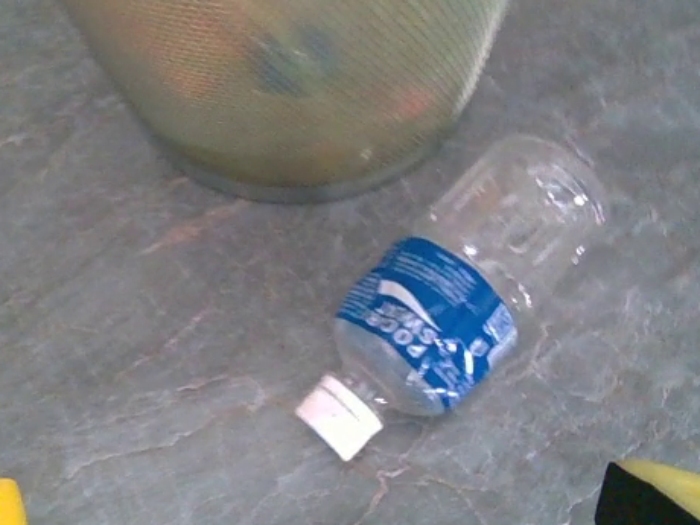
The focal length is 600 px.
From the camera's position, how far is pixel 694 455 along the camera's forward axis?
27.3 centimetres

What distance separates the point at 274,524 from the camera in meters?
0.26

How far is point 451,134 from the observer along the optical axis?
0.34 meters

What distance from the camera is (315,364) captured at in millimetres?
288

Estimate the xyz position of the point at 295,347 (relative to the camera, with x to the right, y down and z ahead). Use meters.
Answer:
(-0.027, 0.042, 0.292)

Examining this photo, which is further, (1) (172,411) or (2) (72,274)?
(2) (72,274)

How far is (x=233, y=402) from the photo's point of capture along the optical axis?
280 mm

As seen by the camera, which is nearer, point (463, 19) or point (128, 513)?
point (463, 19)

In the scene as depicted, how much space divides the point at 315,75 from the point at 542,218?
111mm

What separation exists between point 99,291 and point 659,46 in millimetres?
351

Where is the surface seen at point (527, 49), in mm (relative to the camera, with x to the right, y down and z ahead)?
(106, -128, 369)

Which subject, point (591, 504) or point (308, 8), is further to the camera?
point (591, 504)

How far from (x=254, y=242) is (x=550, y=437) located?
17.1cm

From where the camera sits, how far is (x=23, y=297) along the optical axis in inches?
11.86

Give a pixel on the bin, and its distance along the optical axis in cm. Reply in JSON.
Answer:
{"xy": [279, 73], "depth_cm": 22.2}

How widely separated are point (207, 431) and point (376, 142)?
0.16 meters

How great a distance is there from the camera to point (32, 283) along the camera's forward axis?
30.5cm

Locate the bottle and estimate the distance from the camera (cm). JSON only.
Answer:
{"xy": [461, 299], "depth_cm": 23.7}

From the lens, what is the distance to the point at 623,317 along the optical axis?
0.30 metres
